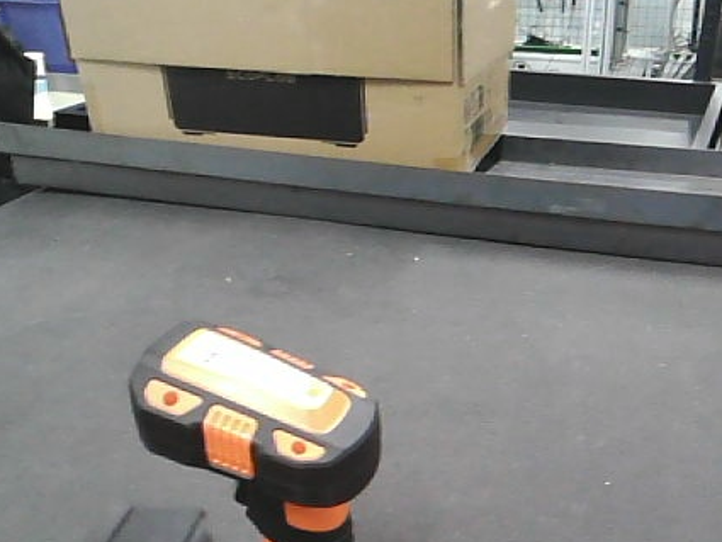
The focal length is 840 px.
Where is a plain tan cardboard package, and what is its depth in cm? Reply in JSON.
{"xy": [418, 26], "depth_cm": 86.5}
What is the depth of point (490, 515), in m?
0.541
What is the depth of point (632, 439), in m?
0.609
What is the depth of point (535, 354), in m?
0.713
